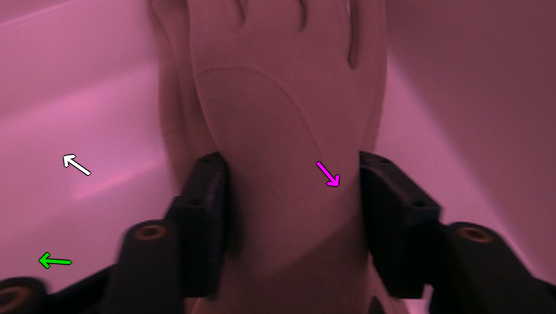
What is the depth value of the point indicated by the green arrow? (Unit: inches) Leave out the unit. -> 5.4
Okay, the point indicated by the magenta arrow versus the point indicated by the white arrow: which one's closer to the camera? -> point indicated by the magenta arrow
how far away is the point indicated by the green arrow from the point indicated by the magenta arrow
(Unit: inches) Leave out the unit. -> 5.2
